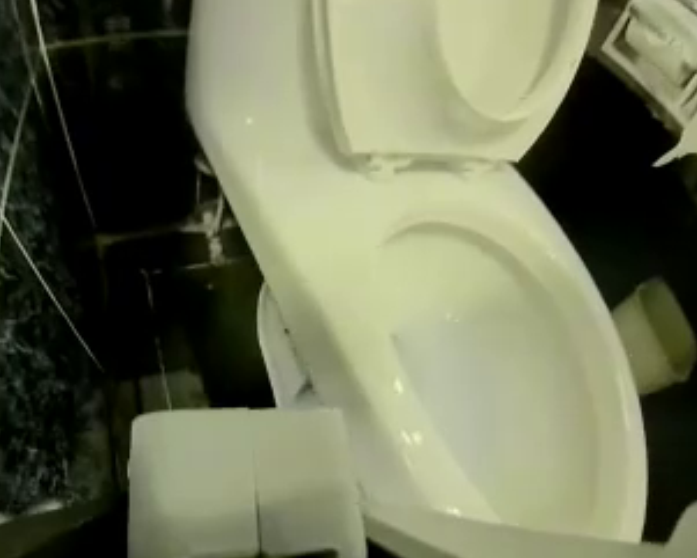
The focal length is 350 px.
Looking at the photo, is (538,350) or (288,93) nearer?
(288,93)

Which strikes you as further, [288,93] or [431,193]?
[431,193]

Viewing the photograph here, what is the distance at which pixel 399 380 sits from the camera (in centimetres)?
26.4

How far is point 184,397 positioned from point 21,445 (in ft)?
1.40

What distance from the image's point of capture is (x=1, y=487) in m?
0.10

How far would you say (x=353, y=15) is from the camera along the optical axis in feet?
0.79

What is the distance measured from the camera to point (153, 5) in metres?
0.36

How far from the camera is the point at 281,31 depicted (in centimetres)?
27.4

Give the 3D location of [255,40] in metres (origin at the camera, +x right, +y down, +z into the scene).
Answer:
(-0.071, -0.230, 0.299)

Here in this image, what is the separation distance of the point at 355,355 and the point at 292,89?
0.25 meters

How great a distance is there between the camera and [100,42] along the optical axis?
1.164 feet

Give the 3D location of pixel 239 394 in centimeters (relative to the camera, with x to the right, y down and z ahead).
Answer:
(-18.8, 21.1, 58.9)

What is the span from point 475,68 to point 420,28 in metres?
0.07

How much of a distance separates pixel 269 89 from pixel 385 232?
183 mm

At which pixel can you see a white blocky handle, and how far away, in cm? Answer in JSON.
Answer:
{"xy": [244, 501], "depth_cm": 5.5}

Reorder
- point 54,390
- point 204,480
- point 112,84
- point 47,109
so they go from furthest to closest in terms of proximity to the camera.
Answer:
point 112,84, point 47,109, point 54,390, point 204,480

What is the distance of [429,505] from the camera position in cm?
21.9

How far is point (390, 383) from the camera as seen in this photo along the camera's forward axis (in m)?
0.26
